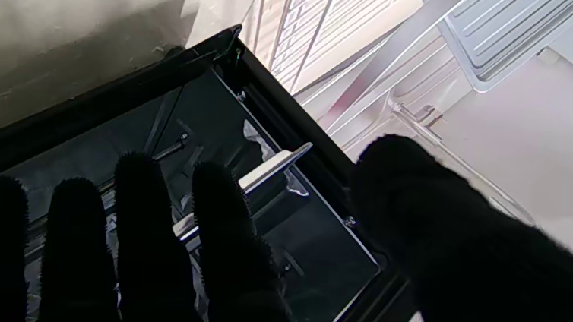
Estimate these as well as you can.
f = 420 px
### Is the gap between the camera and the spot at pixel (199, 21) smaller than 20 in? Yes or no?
yes

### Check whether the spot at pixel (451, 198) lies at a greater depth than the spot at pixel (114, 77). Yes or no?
no

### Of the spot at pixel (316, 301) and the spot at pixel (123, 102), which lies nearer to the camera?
the spot at pixel (123, 102)

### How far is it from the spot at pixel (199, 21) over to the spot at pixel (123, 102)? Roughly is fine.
about 3 in

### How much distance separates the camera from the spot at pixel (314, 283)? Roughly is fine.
about 11 in

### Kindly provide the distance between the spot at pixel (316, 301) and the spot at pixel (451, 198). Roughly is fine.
about 8 in

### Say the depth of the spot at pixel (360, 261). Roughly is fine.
about 9 in

